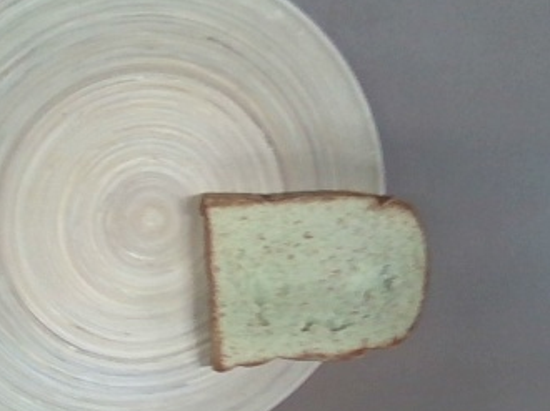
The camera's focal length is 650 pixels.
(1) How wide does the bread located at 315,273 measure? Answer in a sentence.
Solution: The bread located at 315,273 has a width of 13.9 centimetres.
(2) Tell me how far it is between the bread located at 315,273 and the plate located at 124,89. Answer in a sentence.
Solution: Measured in 3D, the distance from the bread located at 315,273 to the plate located at 124,89 is 16.1 centimetres.
